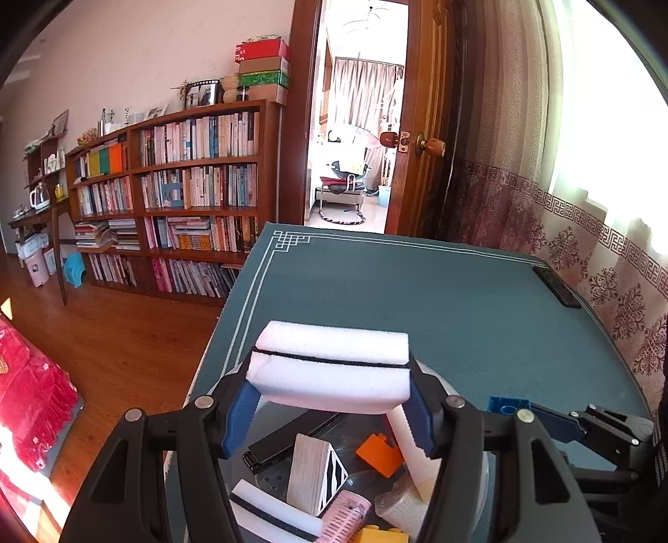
Q1. I'd like the distance from the camera to the spot at (444,228).
A1. 101.3 centimetres.

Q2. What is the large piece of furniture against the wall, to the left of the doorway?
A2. A wooden bookcase

Q3. Judging by depth only, is the spot at (406,150) nearer to the viewer than the white sponge at (330,355)?
A3. Nope.

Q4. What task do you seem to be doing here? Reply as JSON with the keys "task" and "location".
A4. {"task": "picking up or placing small objects", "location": "a container on the table"}

Q5. Checking: how far is the orange brick at (380,453) from my camera right now?
A5. 14.8 centimetres.

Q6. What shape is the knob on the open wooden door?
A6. The door knob is rounded.

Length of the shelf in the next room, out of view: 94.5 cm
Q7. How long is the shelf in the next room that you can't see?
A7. 94.5 cm

Q8. Can you tell how far the spot at (229,194) is from the camera?
A8. 111.3 centimetres.

